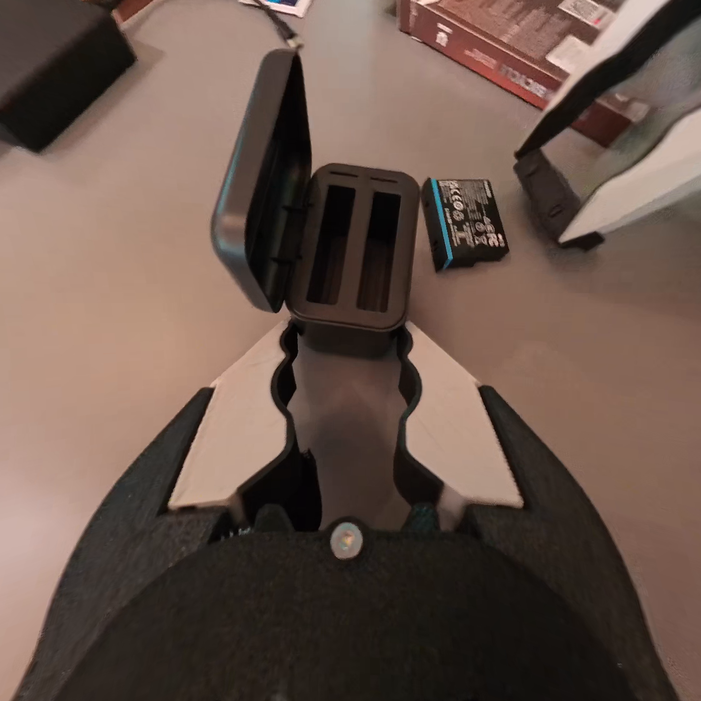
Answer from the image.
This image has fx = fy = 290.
Input: How far from the black case located at column 355, row 257 is the black block located at column 57, row 72? Round it.
Output: 0.23 m
Input: Straight-line distance, the grey table located at column 114, row 303 to point column 673, row 134? Round it.
Output: 0.26 m
Input: Estimate the distance that separates point column 272, row 459 and point column 659, row 532. Round it.
Output: 0.18 m
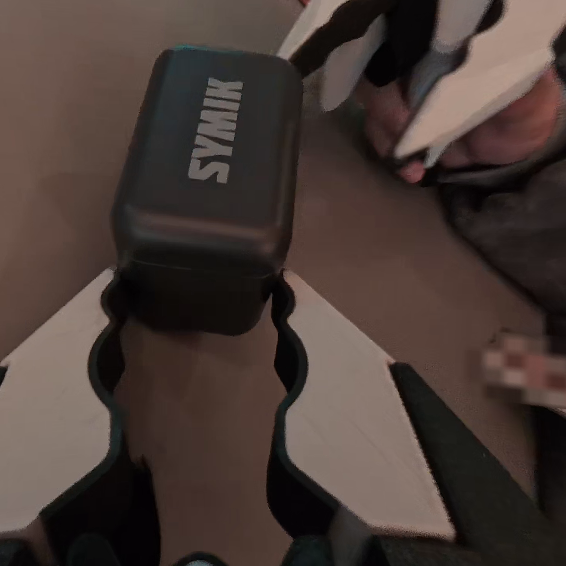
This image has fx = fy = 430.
Input: How far from point column 347, row 521 is point column 557, row 238? Round it.
Output: 0.34 m
Input: Straight-line distance, point column 503, row 156 to the black box located at column 205, row 166? Round it.
Output: 0.22 m
Input: Estimate the distance that separates point column 350, row 174 and point column 40, row 397. Round it.
Output: 0.24 m
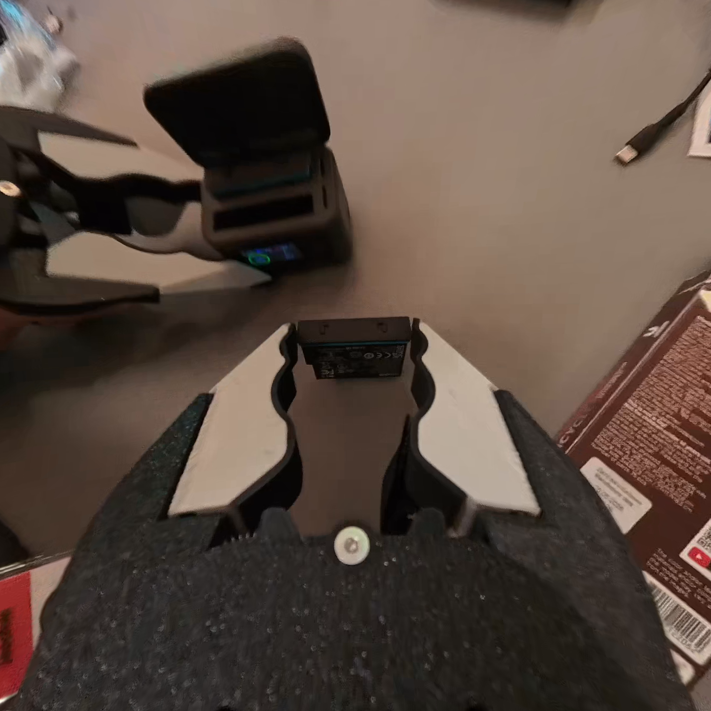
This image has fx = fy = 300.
Input: How far from point column 229, row 34 is the black battery located at column 354, row 346? Round it.
Output: 0.28 m
Input: Straight-line distance, point column 550, row 73 to point column 630, row 479? Round it.
Output: 0.24 m
Input: Estimate the distance that separates point column 344, row 90 and point column 550, row 12. Round it.
Output: 0.14 m
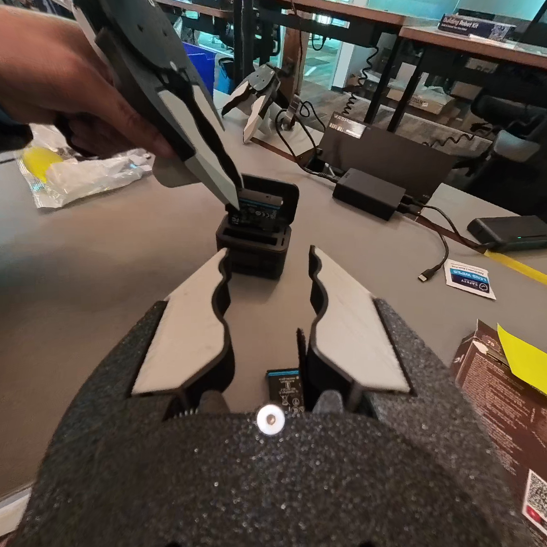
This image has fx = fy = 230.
Input: How far from the battery located at column 260, row 214 is the power bank located at column 509, row 234? Round it.
Output: 0.38 m
Input: Straight-line distance, the wipe packet located at column 469, row 279 to point column 326, row 69? Round it.
Output: 5.12 m
Input: Estimate the distance that separates point column 538, row 478 and the plastic bag located at column 83, row 177. Round it.
Output: 0.54 m
